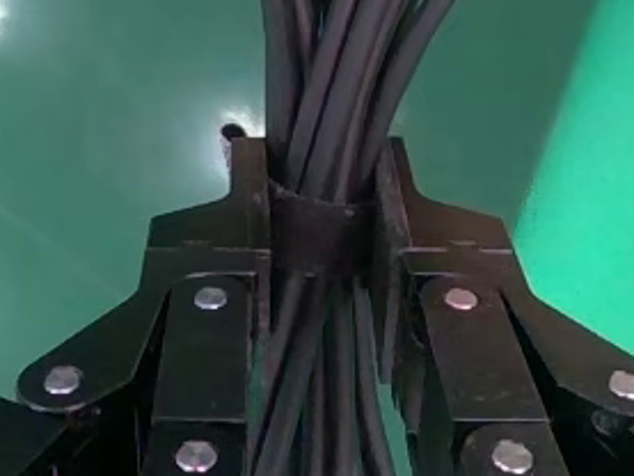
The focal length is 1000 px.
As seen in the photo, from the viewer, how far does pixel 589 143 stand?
393 mm

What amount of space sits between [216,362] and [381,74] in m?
0.061

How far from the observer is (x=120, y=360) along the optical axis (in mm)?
113

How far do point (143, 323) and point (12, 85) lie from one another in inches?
17.05

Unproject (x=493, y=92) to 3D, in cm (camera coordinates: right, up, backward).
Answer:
(7.2, 6.0, -40.9)

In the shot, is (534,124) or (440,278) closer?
(440,278)

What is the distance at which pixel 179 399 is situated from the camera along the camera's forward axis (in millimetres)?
105

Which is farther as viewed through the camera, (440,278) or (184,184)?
(184,184)

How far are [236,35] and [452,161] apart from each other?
110 millimetres

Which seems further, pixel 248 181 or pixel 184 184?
pixel 184 184

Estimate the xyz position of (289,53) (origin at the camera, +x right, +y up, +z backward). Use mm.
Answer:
(-4, 29, -153)

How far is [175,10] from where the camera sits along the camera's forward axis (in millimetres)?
452

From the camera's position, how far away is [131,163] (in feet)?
1.584

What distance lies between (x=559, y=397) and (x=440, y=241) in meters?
0.034

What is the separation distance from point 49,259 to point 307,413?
1.278 feet

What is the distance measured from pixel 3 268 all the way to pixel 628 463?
486mm

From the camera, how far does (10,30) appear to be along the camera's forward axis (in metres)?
0.511

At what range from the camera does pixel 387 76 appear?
0.153m

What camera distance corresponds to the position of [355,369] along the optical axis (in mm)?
162

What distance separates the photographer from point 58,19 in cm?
49.2

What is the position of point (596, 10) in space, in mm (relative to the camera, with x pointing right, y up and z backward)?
(107, 88, -381)
